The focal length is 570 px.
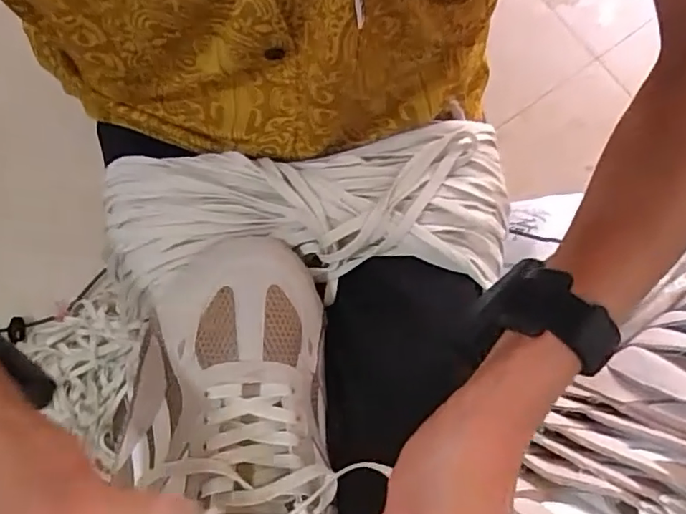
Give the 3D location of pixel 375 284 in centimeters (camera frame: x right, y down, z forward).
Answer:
(2.2, 1.9, 38.4)

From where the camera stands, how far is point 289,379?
1.140ft

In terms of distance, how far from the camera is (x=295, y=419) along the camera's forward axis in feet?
1.116

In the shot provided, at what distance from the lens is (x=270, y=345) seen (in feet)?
1.136

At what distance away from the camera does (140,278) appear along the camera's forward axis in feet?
1.264

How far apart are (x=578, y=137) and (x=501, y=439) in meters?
0.694

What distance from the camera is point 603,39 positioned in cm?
83.4

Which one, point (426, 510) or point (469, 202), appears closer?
point (426, 510)

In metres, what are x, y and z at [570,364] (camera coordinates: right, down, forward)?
(0.104, 0.049, 0.265)

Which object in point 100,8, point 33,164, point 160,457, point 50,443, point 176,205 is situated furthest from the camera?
point 33,164

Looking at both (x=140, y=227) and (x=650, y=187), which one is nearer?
(x=650, y=187)

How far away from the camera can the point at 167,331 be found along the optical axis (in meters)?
0.357

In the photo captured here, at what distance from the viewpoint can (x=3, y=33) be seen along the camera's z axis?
827mm

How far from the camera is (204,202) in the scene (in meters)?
0.371

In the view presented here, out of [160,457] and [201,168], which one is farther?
[201,168]

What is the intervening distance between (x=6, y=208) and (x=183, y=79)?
1.986 feet

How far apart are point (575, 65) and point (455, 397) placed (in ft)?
2.462

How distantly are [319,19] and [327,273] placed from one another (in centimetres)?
16.9

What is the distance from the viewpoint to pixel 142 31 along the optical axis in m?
0.308

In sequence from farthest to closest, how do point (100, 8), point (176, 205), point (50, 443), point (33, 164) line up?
point (33, 164) → point (176, 205) → point (100, 8) → point (50, 443)

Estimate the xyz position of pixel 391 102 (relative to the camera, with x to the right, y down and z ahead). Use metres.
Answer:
(0.032, -0.105, 0.384)

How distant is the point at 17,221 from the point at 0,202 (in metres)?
0.036

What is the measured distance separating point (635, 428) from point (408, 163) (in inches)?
14.08
